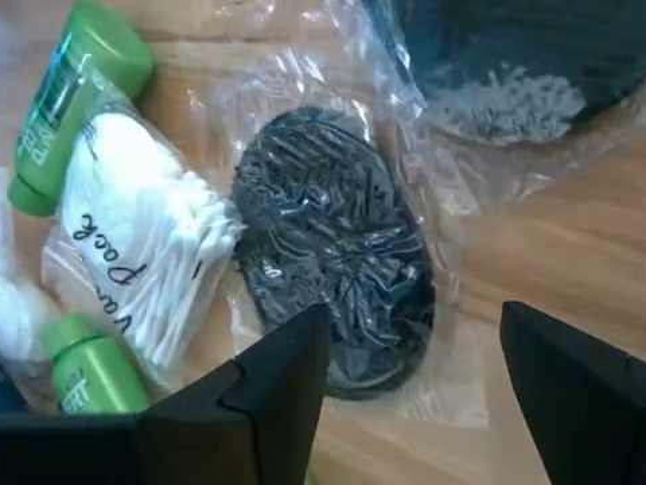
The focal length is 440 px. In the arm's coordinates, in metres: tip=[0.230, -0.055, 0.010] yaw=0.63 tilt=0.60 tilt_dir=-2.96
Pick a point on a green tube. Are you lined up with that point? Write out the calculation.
Green tube: pixel (101, 49)
Spot straight below the gripper: (450, 302)
Gap right in the picture ~ -0.131 m
Gap up in the picture ~ 0.084 m
Picture right, in the arm's axes = (cos(yaw), sin(yaw)) = (cos(0.63), sin(0.63)) = (0.808, 0.589)
Picture up, in the arm's axes = (-sin(yaw), cos(yaw)) = (-0.589, 0.808)
Move = gap right * picture right + gap up * picture up = -0.131 * (0.808, 0.589) + 0.084 * (-0.589, 0.808) = (-0.155, -0.009) m
Goal = tip + move = (0.230, -0.055) + (-0.155, -0.009) = (0.075, -0.064) m
Distance to move = sqrt((-0.155)**2 + (-0.009)**2) = 0.155 m
Lined up (within 0.02 m)? 0.155 >= 0.02, so no
